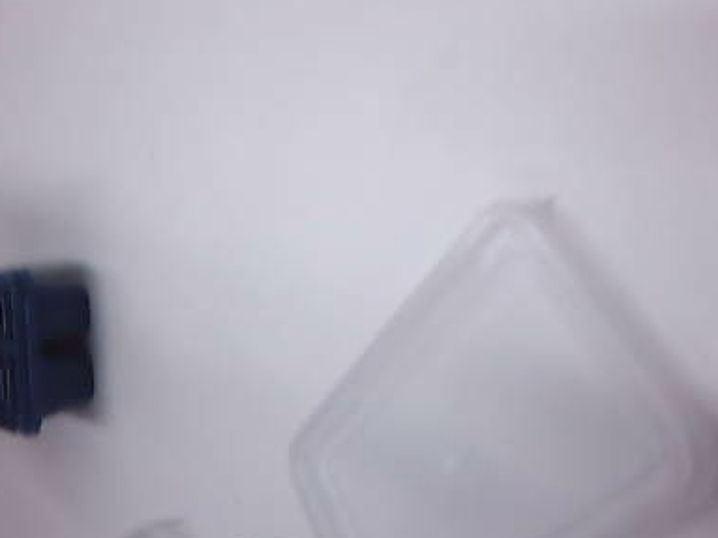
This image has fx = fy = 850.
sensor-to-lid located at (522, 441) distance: 19.1cm.
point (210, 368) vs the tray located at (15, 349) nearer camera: Point (210, 368).
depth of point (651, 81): 16.3cm.
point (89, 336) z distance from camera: 37.2cm.
